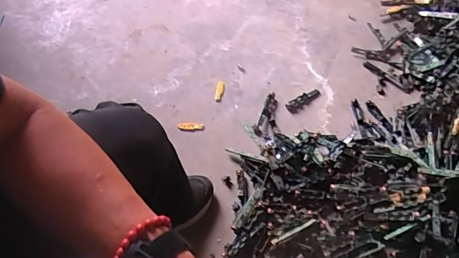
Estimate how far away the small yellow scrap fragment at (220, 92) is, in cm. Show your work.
Edge pixels: (221, 81), (217, 101)
True size ~ 5.6 cm
Apparent size = sqrt((221 - 217)**2 + (101 - 81)**2) = 20 px
Focal length ~ 390 px
Depth = focal length * true size / apparent size = 390 * 5.6 / 20 = 109.2 cm
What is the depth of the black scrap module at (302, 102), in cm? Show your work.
Edge pixels: (288, 111), (318, 89)
True size ~ 9.5 cm
Apparent size = sqrt((318 - 288)**2 + (111 - 89)**2) = 37 px
Depth = focal length * true size / apparent size = 390 * 9.5 / 37 = 100.1 cm
